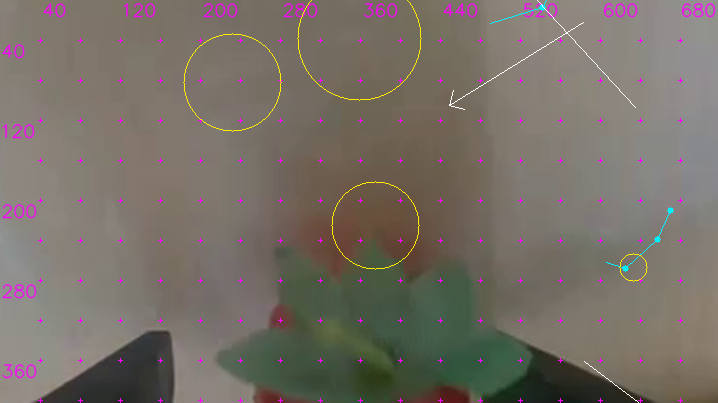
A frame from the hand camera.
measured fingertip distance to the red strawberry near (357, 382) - 0.017 m
